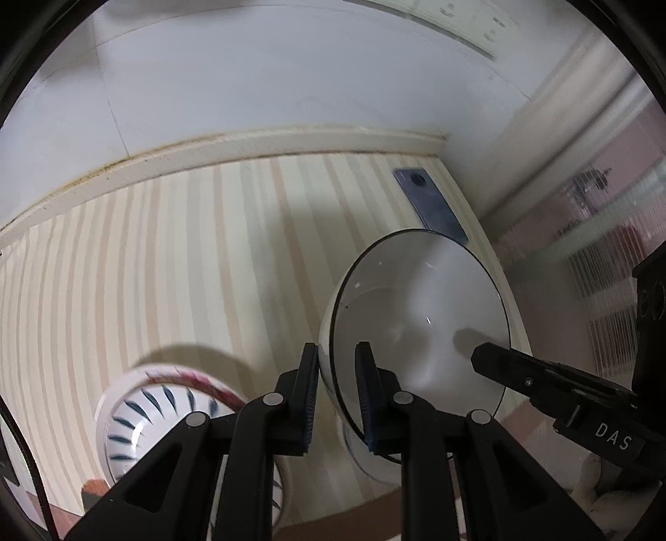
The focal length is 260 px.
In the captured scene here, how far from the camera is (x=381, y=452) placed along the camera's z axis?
0.215ft

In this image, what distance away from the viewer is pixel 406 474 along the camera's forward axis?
0.161ft

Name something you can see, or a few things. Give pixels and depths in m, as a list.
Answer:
- white wall [258, 75]: 0.217 m
- striped tabletop [166, 258]: 0.252 m

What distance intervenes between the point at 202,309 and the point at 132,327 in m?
0.09

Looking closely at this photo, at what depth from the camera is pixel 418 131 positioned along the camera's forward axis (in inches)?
15.22

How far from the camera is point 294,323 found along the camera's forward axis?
26.5 cm

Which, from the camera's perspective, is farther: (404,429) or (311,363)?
(311,363)

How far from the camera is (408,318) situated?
0.16 metres

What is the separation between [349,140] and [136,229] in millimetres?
339

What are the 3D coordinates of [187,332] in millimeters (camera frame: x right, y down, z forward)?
(-154, 53, 232)

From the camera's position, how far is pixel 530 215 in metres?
0.38

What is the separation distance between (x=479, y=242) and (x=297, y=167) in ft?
1.05

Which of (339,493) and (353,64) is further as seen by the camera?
(353,64)

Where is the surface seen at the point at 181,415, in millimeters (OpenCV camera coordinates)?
(-143, 124, 181)

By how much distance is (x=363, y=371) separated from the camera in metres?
0.09

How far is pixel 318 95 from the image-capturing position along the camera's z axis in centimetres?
27.5

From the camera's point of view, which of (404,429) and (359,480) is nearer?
(404,429)

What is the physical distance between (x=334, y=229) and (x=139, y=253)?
0.25m
